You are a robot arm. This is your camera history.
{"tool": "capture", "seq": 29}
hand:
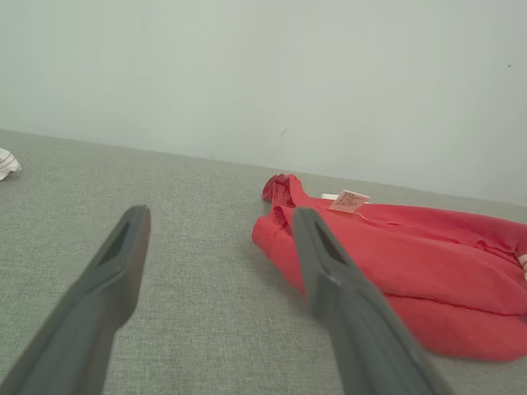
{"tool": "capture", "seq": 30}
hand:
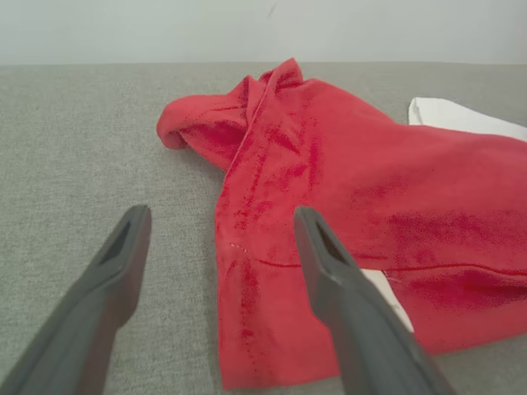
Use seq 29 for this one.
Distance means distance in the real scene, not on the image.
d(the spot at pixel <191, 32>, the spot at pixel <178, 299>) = 471mm.
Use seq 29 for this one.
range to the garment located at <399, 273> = 253mm.
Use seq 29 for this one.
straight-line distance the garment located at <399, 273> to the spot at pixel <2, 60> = 622mm.
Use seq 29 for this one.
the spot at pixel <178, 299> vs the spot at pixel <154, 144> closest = The spot at pixel <178, 299>.
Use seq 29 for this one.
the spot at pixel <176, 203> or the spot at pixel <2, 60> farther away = The spot at pixel <2, 60>.
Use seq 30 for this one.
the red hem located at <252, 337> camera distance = 135mm.
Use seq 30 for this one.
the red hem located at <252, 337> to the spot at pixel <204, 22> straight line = 484mm.
